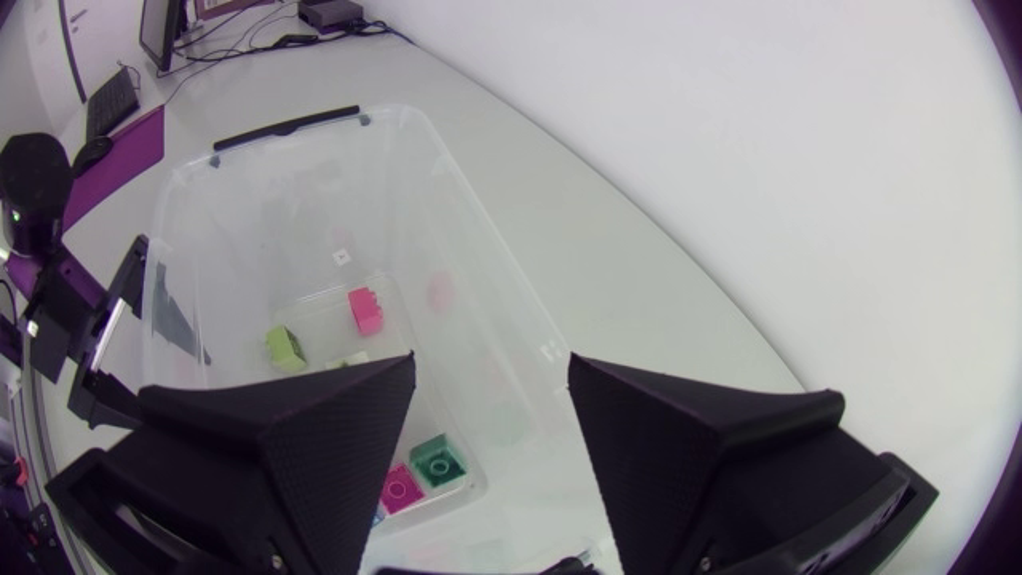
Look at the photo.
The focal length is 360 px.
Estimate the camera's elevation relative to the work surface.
Approximately 313 millimeters.
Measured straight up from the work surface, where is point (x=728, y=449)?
Approximately 267 millimeters.
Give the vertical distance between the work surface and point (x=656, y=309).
Approximately 0 millimeters.
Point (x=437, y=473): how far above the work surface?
Approximately 23 millimeters.
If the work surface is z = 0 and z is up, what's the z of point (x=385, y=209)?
Approximately 92 millimeters.
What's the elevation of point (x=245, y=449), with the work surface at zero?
Approximately 260 millimeters.
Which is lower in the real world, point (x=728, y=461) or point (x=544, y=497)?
Point (x=544, y=497).
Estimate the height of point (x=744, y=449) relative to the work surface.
Approximately 268 millimeters.
